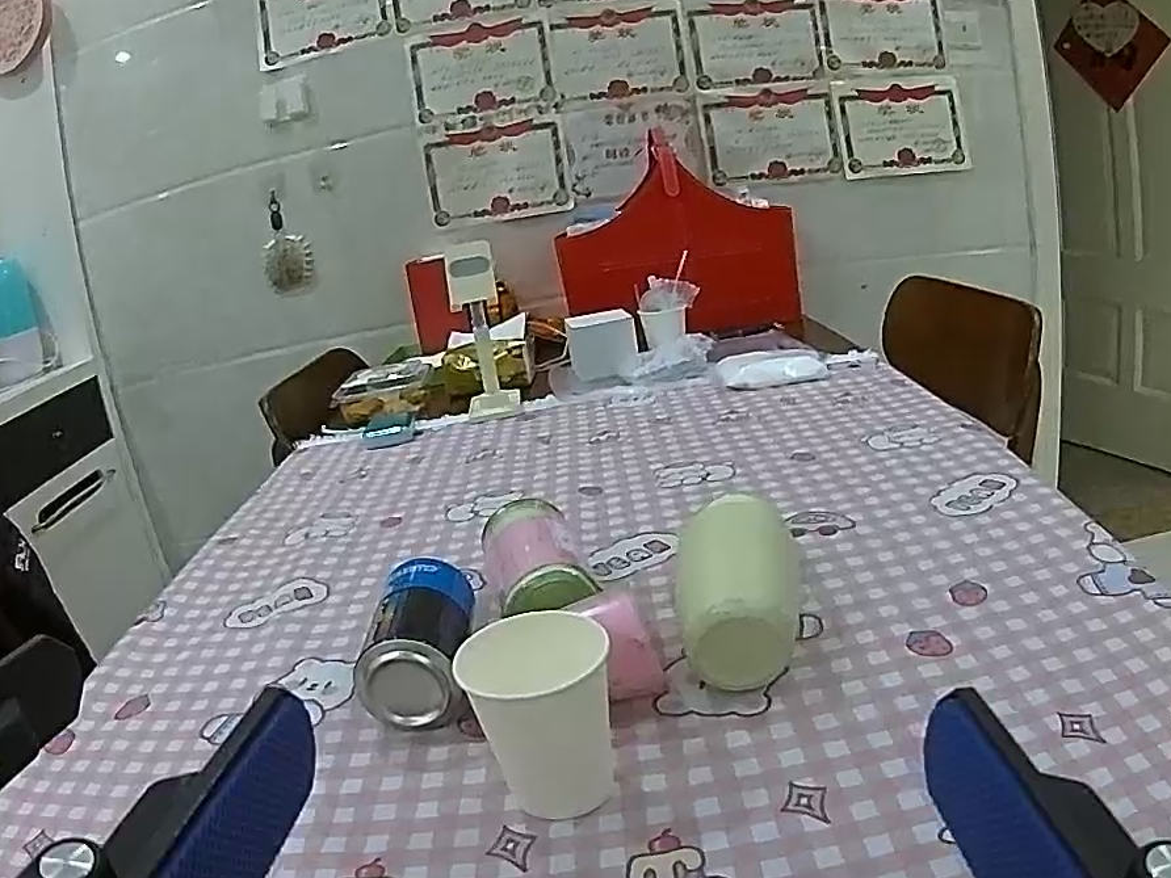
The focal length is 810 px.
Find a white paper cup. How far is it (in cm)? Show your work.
Location: (528, 676)
Endpoints: (478, 719), (609, 712)
Apparent size = √((609 - 478)² + (719 - 712)²) = 131 px
Actual size ≈ 6.0 cm
Distance = focal length · actual size / apparent size = 810 · 6.0 / 131 = 37.1 cm
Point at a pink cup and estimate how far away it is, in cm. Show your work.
Location: (637, 664)
Endpoints: (599, 594), (645, 696)
Apparent size = √((645 - 599)² + (696 - 594)²) = 112 px
Actual size ≈ 6.3 cm
Distance = focal length · actual size / apparent size = 810 · 6.3 / 112 = 45.6 cm
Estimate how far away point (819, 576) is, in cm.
56.9
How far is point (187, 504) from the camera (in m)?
1.698
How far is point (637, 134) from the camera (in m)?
1.477
